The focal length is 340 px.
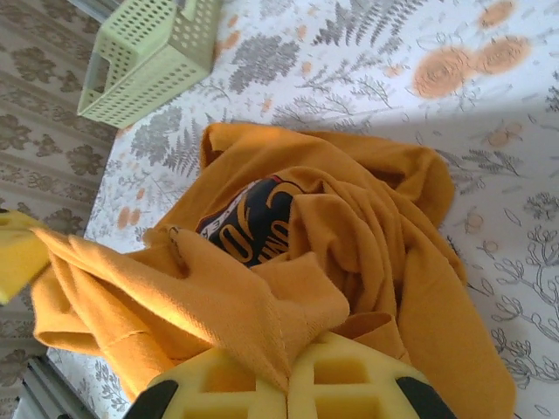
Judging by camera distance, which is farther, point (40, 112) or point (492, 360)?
point (40, 112)

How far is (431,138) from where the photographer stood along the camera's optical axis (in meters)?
0.267

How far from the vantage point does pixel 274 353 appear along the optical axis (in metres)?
0.073

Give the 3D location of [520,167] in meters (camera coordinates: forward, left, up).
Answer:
(0.222, -0.157, 0.028)

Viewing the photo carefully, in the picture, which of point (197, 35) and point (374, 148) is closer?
point (374, 148)

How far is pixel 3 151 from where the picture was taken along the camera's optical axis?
0.619 m

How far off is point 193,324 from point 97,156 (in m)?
0.776

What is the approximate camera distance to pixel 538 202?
0.211 meters

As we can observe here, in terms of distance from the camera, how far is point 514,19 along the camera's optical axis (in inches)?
9.85

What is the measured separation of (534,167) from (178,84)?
482mm

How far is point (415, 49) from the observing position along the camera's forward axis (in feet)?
0.978

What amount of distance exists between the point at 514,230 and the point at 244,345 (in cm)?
21.0

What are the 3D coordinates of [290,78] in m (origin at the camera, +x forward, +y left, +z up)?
(0.393, -0.010, 0.151)

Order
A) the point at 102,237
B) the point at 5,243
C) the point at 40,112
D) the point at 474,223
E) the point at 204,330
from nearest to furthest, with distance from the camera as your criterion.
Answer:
the point at 204,330 → the point at 5,243 → the point at 474,223 → the point at 102,237 → the point at 40,112

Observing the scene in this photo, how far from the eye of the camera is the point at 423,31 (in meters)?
0.298

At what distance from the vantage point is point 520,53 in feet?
0.792

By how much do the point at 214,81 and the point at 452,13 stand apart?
32.6cm

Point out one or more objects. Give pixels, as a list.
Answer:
- basket (149,52)
- t-shirt (219,298)
